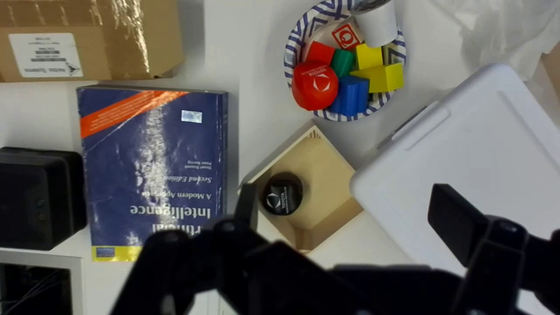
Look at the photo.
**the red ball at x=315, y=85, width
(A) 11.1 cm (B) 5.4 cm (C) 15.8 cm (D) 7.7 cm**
(B) 5.4 cm

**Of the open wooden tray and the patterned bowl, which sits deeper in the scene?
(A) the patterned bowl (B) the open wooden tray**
(B) the open wooden tray

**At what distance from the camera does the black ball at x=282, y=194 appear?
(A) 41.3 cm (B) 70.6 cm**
(A) 41.3 cm

